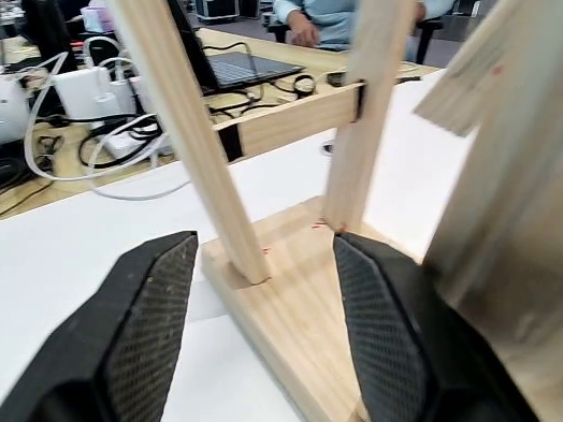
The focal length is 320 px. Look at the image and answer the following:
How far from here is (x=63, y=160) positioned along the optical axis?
503mm

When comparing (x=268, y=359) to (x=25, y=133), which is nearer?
(x=268, y=359)

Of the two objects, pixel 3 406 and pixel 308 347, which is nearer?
pixel 3 406

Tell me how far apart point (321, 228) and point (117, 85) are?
42.4 centimetres

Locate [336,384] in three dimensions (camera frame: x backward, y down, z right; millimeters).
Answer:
(-179, 98, 31)

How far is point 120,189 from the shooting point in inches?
16.58

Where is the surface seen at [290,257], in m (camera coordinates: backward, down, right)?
(-0.260, 0.037, 0.007)

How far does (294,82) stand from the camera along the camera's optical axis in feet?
2.624

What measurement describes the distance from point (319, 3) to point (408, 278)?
148.0 centimetres

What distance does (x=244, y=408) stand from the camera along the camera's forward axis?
0.196 metres

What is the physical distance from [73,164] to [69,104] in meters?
0.093

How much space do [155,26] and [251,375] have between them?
20.5cm

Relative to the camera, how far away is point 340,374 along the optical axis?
184 millimetres

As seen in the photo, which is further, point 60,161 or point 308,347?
point 60,161

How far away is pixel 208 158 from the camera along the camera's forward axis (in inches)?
6.63

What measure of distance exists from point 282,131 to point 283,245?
0.358 feet

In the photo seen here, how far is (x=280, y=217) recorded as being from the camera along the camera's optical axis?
299 millimetres

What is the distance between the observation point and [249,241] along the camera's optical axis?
19.8cm

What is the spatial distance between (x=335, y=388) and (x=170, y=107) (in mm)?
170

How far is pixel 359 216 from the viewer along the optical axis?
10.15 inches

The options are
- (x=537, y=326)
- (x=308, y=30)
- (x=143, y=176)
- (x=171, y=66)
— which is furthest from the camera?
(x=308, y=30)

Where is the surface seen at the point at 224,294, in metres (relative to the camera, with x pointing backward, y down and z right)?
(-0.253, 0.067, -0.046)

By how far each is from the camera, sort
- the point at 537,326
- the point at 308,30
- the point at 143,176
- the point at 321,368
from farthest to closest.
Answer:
the point at 308,30
the point at 143,176
the point at 321,368
the point at 537,326
